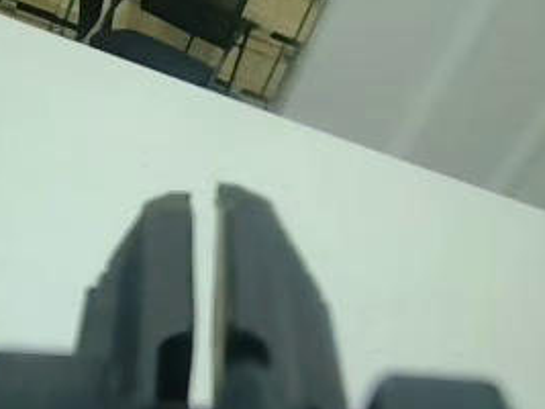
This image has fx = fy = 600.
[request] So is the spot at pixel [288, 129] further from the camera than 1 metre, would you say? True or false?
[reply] False.
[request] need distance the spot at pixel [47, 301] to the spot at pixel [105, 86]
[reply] 0.32 metres.
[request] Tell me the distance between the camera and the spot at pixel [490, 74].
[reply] 2.92 metres.
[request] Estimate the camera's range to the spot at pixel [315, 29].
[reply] 2.82 metres.
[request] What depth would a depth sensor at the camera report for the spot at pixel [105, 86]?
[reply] 0.51 metres.
